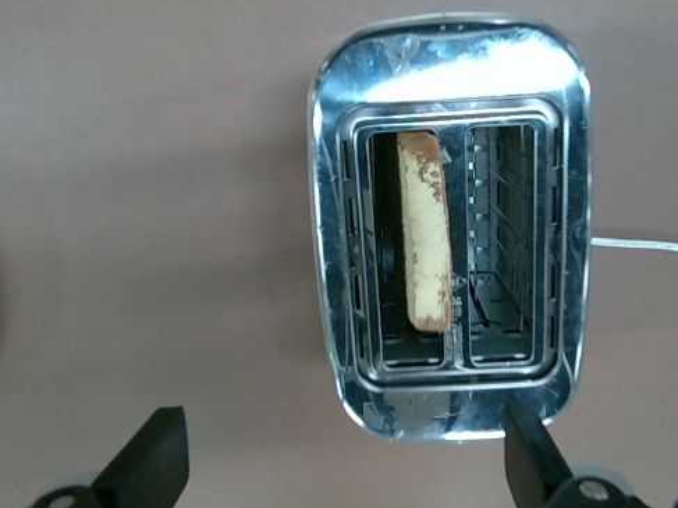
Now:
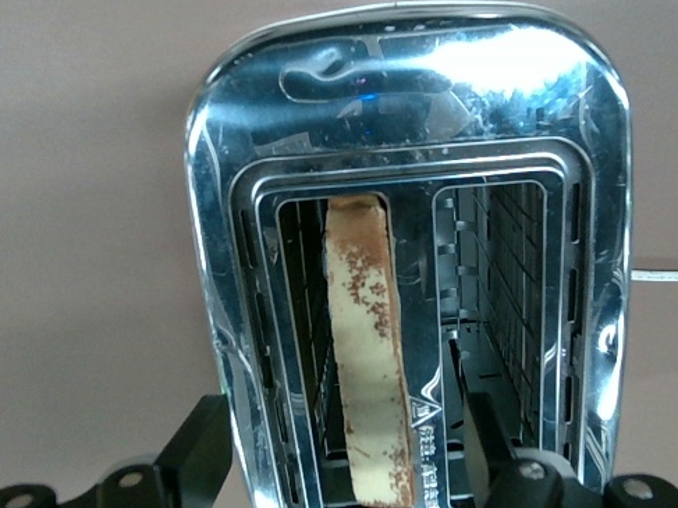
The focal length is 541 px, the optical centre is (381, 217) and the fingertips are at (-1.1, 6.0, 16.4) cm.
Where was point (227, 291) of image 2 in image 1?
[332, 192]
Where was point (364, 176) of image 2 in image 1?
[422, 118]
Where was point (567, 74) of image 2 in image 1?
[549, 58]
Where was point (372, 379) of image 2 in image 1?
[430, 226]
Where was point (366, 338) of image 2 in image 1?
[428, 202]
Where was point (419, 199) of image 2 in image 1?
[457, 133]
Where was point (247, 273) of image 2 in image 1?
[344, 183]
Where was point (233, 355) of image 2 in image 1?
[331, 237]
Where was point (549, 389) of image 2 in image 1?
[539, 270]
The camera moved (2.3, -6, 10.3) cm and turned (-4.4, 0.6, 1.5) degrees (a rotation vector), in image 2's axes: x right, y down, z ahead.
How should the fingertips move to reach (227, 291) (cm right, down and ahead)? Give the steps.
Match in image 1: (332, 192)
Lens distortion: small
Without the rotation = (332, 192) rotated by (4.4, -0.6, -1.5) degrees = (325, 151)
Shift in y = 151 - 291 = -140 px
Pixels from centre = 151 - 217 = -66 px
Depth = (focal length * move down - pixels from centre * move ahead) / shift = (541 * (-6) - (-66) * 10.3) / (-140) = (-3246 - (-679.8)) / (-140) = -2566.2 / (-140) = 18.3 cm
Right of the camera = (x - centre x) * depth / focal length = (227 - 381) * 18.3 / 541 = -5.2 cm
Down from the camera = (y - centre y) * depth / focal length = (291 - 217) * 18.3 / 541 = 2.5 cm
From the fingertips = (right, down, depth) - fingertips = (-5.2, 2.5, 18.3) - (-1.1, 6.0, 16.4) = (-4.1, -3.5, 1.9) cm
Would the fingertips close on that exact spot? no
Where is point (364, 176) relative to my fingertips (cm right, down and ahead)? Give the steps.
Match in image 1: (422, 118)
Lens distortion: small
Without the rotation = (422, 118) rotated by (4.4, -0.6, -1.5) degrees = (414, 73)
Shift in y = 73 - 176 = -103 px
Pixels from centre = 73 - 217 = -144 px
Depth = (focal length * move down - pixels from centre * move ahead) / shift = (541 * (-6) - (-144) * 10.3) / (-103) = (-3246 - (-1483.2)) / (-103) = -1762.8 / (-103) = 17.1 cm
Right of the camera = (x - centre x) * depth / focal length = (364 - 381) * 17.1 / 541 = -0.5 cm
Down from the camera = (y - centre y) * depth / focal length = (176 - 217) * 17.1 / 541 = -1.3 cm
From the fingertips = (right, down, depth) - fingertips = (-0.5, -1.3, 17.1) - (-1.1, 6.0, 16.4) = (0.6, -7.3, 0.7) cm
Would the fingertips close on that exact spot? no
